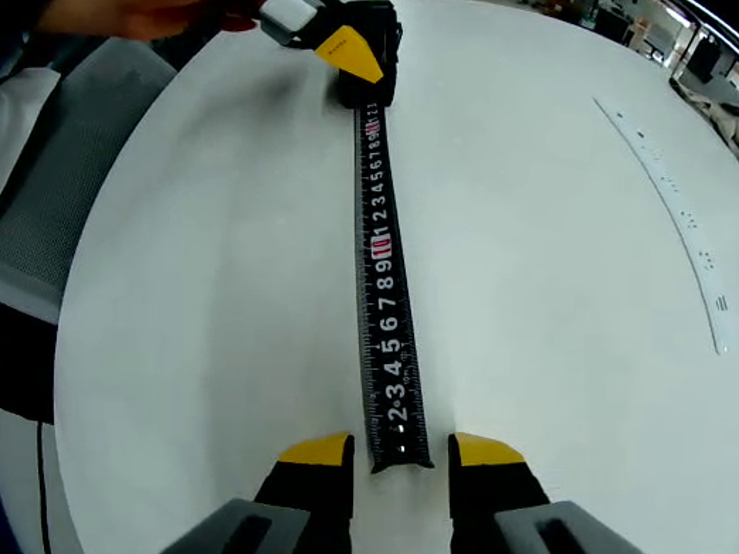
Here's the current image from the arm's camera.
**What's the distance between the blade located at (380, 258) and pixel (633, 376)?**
0.164 meters

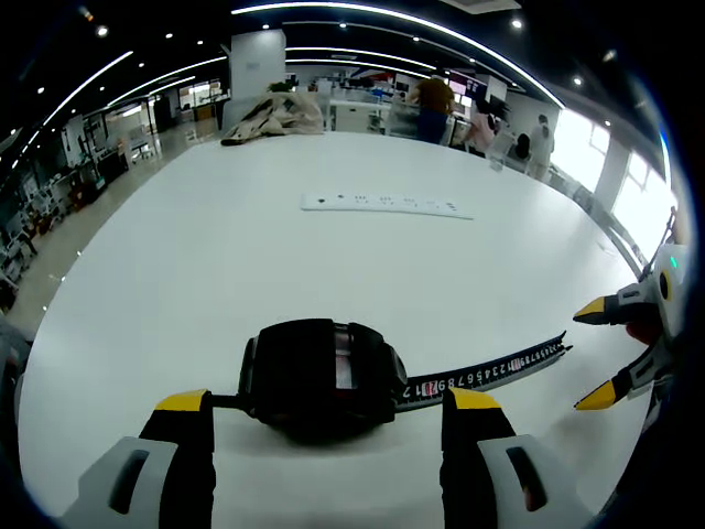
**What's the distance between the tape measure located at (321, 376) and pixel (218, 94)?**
6.217 meters

